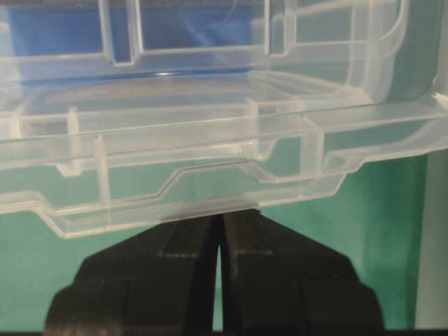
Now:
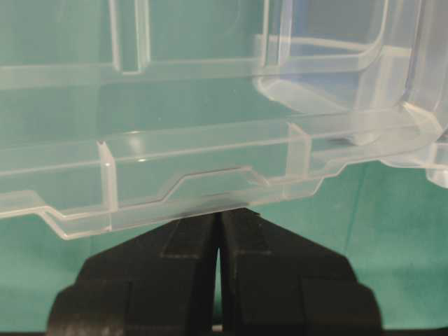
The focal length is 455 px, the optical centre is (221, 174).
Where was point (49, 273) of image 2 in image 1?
out of view
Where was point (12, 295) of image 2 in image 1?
out of view
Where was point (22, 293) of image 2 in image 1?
out of view
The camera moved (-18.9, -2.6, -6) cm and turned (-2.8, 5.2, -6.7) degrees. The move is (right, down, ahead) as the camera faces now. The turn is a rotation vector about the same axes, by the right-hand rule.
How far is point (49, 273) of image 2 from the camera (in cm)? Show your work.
Match in image 1: out of view, so can't triangulate
Depth by eye ≈ 37.2 cm
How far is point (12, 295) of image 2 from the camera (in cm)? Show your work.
Match in image 1: out of view, so can't triangulate
Depth by eye ≈ 37.0 cm
